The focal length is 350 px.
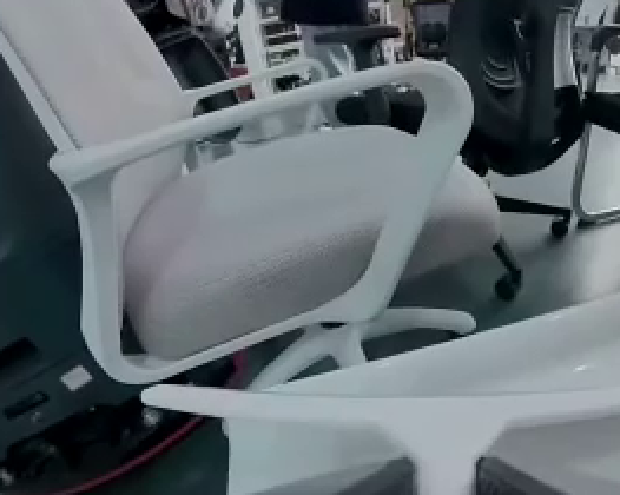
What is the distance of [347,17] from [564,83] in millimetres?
794

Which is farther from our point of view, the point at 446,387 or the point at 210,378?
the point at 210,378

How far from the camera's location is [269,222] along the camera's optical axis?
0.374 m

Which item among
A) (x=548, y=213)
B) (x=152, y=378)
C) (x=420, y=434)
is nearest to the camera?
(x=420, y=434)

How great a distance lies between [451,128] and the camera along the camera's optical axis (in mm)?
237

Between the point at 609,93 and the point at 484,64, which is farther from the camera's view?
the point at 609,93

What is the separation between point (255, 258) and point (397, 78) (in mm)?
204

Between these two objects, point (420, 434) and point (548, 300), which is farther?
point (548, 300)

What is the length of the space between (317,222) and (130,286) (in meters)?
0.193

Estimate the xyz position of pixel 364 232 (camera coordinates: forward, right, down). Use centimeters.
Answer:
(33.9, 5.1, -1.5)

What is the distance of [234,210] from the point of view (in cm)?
40.7

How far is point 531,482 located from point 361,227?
0.925ft

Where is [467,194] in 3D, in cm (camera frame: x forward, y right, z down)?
(36.7, 17.2, -6.2)

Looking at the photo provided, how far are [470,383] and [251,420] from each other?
9.7cm

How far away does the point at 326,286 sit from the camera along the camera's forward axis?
352 mm

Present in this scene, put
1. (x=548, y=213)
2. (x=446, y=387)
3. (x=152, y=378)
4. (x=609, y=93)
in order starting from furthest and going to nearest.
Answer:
(x=548, y=213)
(x=609, y=93)
(x=152, y=378)
(x=446, y=387)

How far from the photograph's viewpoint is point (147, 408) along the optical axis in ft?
2.126

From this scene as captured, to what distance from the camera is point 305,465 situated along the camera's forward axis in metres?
0.128

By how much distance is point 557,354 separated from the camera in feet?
0.435

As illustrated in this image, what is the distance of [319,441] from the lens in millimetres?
130

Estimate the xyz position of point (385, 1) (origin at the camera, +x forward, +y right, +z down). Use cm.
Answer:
(448.4, 84.5, -349.3)

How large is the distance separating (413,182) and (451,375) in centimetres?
17.3

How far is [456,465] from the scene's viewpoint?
0.311 ft
